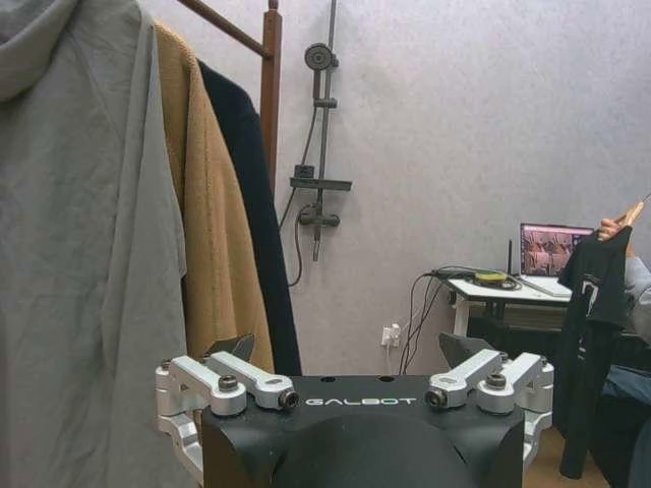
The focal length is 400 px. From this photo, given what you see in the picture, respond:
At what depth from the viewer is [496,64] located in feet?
5.972

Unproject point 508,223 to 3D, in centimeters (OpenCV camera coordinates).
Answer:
(86.1, -12.8, 190.6)

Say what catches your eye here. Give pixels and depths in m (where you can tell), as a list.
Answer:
- grey sweatshirt (81, 254): 0.411 m
- tan coat (209, 244): 0.457 m
- rack (269, 92): 1.038 m
- garment (250, 204)

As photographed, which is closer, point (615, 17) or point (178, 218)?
point (178, 218)

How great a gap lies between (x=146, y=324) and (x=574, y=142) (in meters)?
2.054

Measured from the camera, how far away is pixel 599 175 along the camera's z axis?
1873 millimetres

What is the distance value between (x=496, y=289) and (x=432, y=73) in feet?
3.348

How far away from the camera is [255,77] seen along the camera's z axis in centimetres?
183.9

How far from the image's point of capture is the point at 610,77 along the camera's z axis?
5.974ft

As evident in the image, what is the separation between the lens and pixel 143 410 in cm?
40.8

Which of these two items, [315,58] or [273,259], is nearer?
[273,259]

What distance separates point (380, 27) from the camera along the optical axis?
1.807m

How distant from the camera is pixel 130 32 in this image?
15.64 inches

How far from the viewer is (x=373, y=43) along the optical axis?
5.959 feet

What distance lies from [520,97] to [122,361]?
78.01 inches

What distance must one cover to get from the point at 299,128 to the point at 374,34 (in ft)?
1.787

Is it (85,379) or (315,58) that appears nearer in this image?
(85,379)

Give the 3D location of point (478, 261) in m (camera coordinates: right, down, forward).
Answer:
(0.728, 0.057, 1.930)
